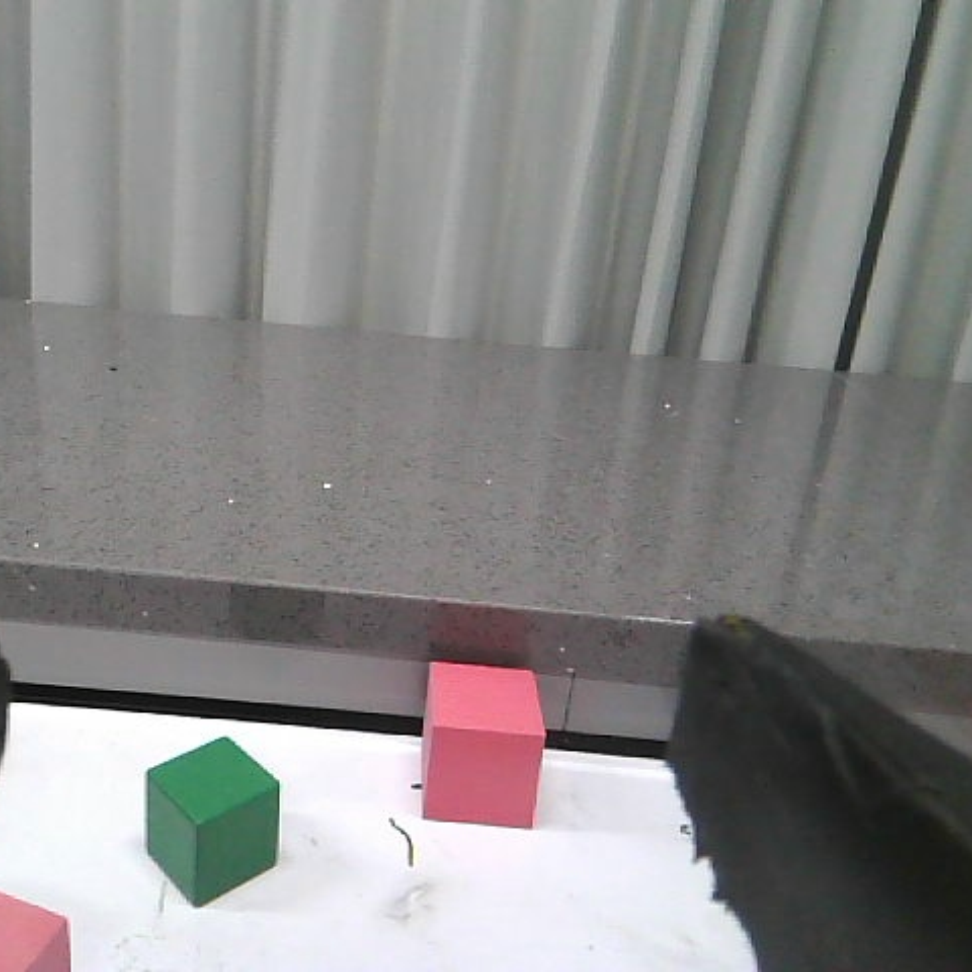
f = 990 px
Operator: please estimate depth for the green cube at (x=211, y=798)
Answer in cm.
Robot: roughly 47.0 centimeters
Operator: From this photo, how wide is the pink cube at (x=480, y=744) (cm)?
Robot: roughly 6.1 centimeters
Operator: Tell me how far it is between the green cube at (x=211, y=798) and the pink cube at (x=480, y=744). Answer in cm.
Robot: roughly 14.2 centimeters
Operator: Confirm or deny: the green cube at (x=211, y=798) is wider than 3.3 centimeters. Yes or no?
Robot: yes
